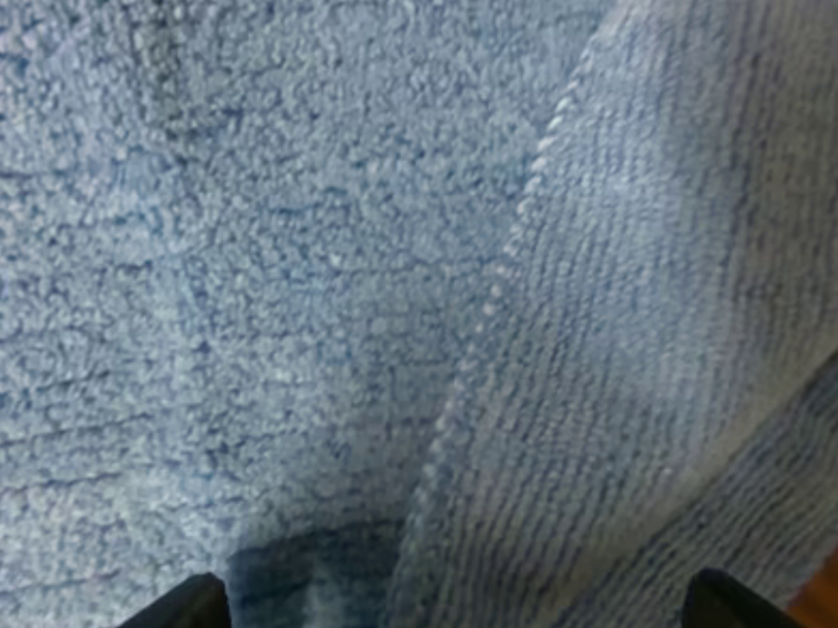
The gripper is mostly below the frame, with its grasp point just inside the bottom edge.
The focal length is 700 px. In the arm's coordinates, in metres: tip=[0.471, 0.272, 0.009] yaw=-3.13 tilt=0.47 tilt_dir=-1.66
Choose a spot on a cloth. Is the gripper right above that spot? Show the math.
Cloth: pixel (438, 307)
Going straight down, the gripper lands at: (445, 620)
Offset right in the picture: about -0.001 m
Offset up in the picture: about 0.044 m
Picture right, in the arm's axes = (cos(yaw), sin(yaw)) = (cos(-3.13), sin(-3.13)) = (-1.000, -0.012)
Picture up, in the arm's axes = (-sin(yaw), cos(yaw)) = (0.012, -1.000)
Move = offset right * picture right + offset up * picture up = -0.001 * (-1.000, -0.012) + 0.044 * (0.012, -1.000) = (0.002, -0.044) m
Goal = tip + move = (0.471, 0.272) + (0.002, -0.044) = (0.473, 0.228) m
Length of the move = sqrt(0.002^2 + (-0.044)^2) = 0.044 m
Lined up (within 0.02 m)? 0.044 >= 0.02, so no
